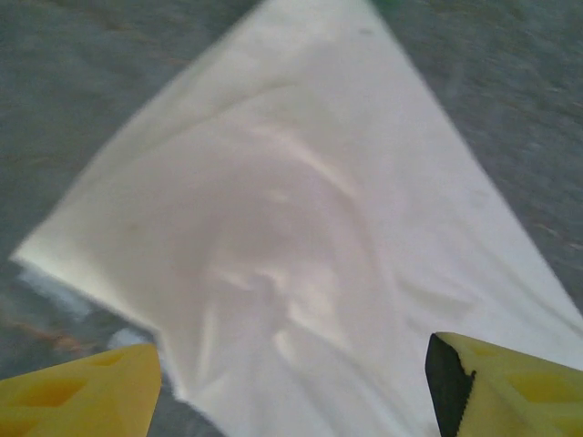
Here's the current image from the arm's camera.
Prompt: If I'm looking through this camera, how far away is point <410, 147>? (Unit: inches) No need to be exact. Don't use digits.
Response: Seven inches.

Prompt: camera to point <522, 329> distance pls
(Unit: inches) No need to be exact. Don't use digits.
Response: Eight inches.

Prompt: Let me check the distance from point <532, 47> to point <410, 147>. (Unit: inches) No need to be exact. Don't use digits.
Response: Four inches.

